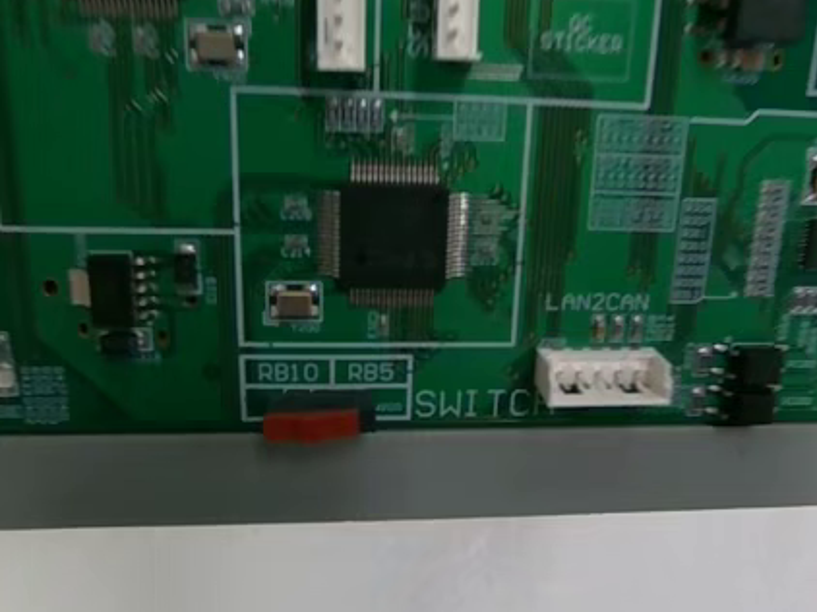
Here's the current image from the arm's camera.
In camera coordinates, the white connector has a depth of 7.6 cm.
At its longest, the white connector measures roughly 1.4 cm.
